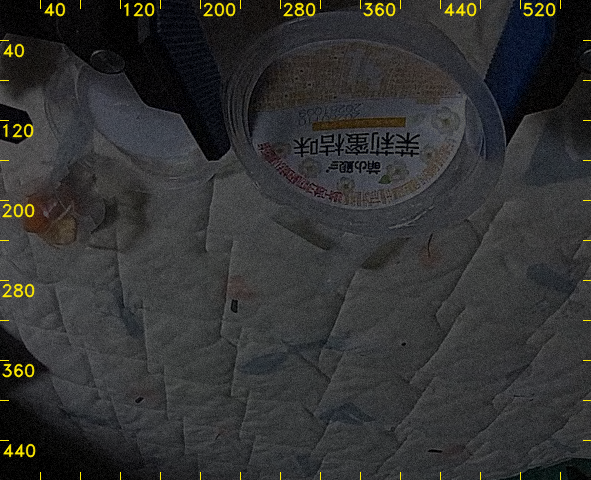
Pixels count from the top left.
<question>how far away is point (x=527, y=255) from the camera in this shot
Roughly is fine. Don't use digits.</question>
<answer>twenty-six centimetres</answer>
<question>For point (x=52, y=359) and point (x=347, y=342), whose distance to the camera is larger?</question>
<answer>point (x=52, y=359)</answer>
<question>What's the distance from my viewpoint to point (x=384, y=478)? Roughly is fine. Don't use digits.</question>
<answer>forty-six centimetres</answer>
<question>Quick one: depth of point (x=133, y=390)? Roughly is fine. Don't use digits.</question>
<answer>forty-one centimetres</answer>
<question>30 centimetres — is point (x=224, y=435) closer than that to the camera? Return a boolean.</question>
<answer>false</answer>
